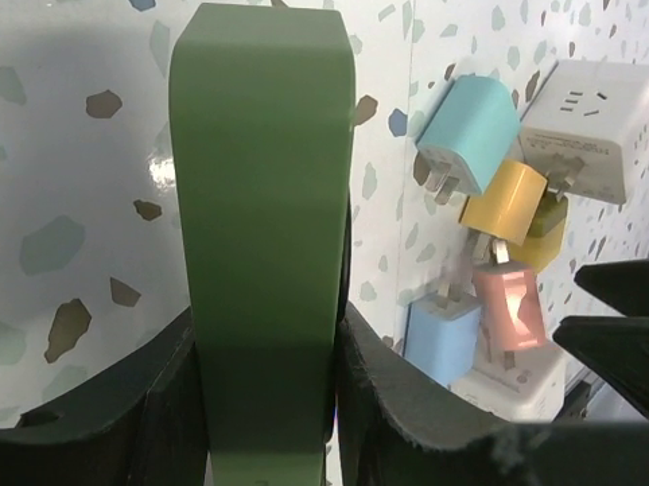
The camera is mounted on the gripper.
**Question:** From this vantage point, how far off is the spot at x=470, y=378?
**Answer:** 330mm

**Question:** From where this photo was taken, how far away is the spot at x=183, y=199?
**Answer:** 81mm

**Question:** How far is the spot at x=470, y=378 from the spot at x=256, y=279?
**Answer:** 269mm

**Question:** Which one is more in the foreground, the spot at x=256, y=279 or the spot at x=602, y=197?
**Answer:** the spot at x=256, y=279

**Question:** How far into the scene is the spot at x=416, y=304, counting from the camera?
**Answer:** 294mm

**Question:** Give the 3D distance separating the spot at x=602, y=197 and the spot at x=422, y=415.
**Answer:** 300mm

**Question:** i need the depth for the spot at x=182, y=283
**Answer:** 182mm

